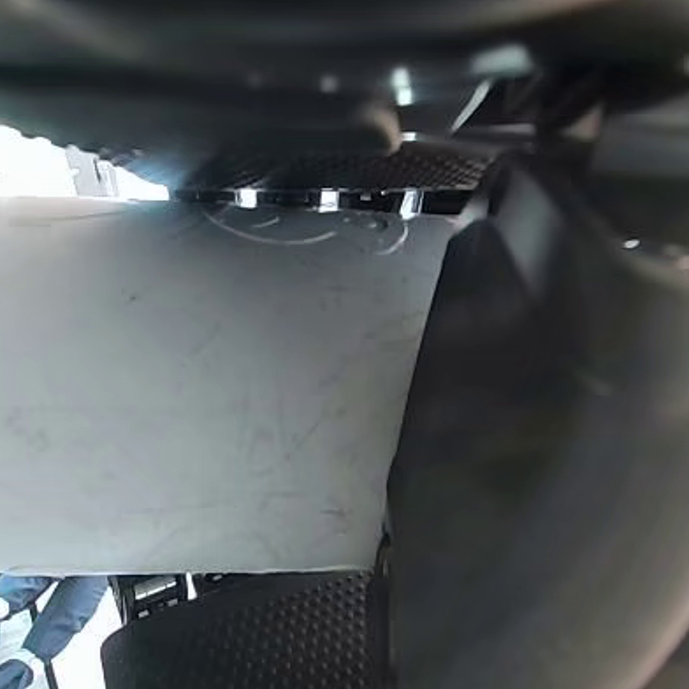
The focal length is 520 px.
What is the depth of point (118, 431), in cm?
7.5
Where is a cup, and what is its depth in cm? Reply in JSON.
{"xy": [150, 399], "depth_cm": 7.5}
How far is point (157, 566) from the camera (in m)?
0.08
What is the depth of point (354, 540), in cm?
8.0
